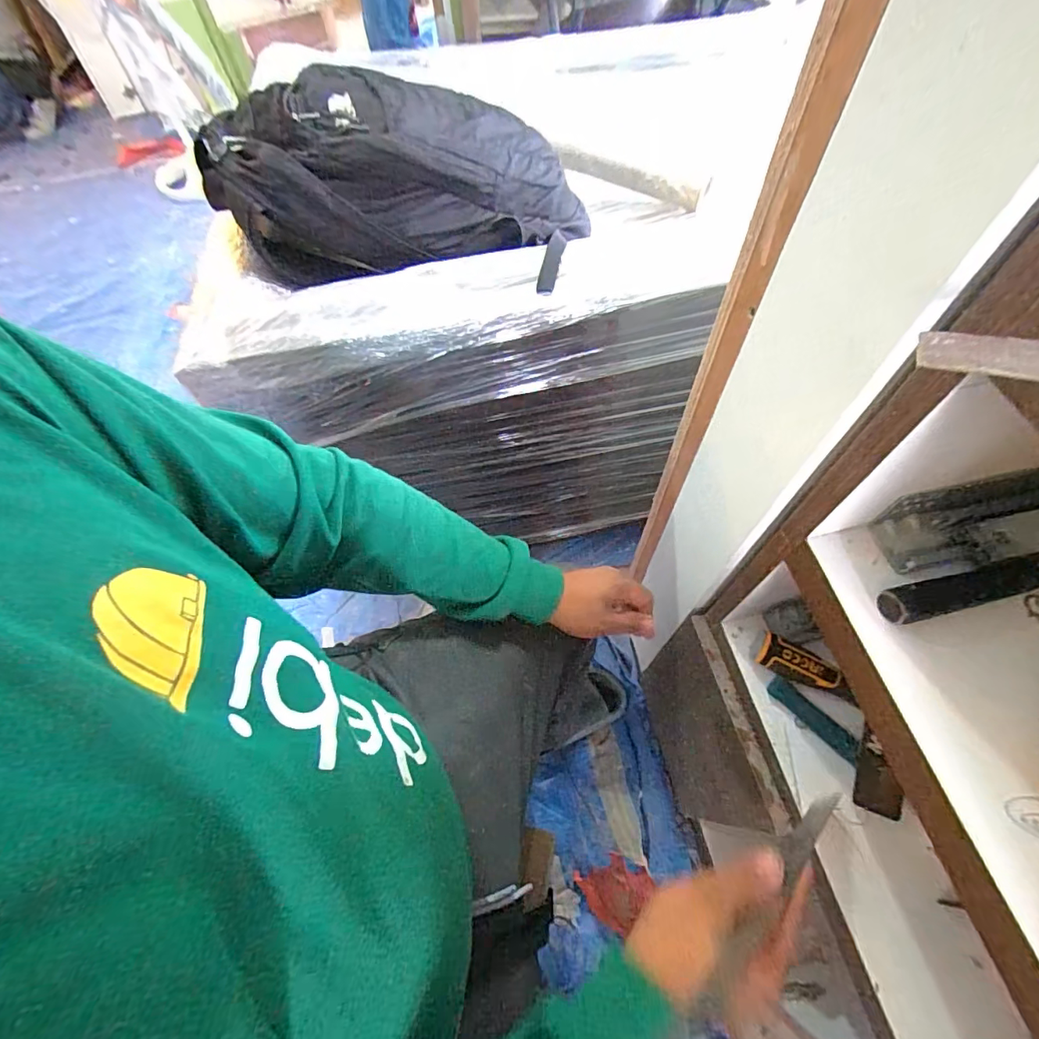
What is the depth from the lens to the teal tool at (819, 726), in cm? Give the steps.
Edge pixels: (769, 681), (857, 755)
Real span across the view ≈ 12.0 cm
Span in the image = √((857 − 769)² + (755 − 681)²) = 115 px
Focal length ≈ 480 px
Distance from the camera = focal length × real span / span in the image = 480 × 12.0 / 115 = 50.1 cm
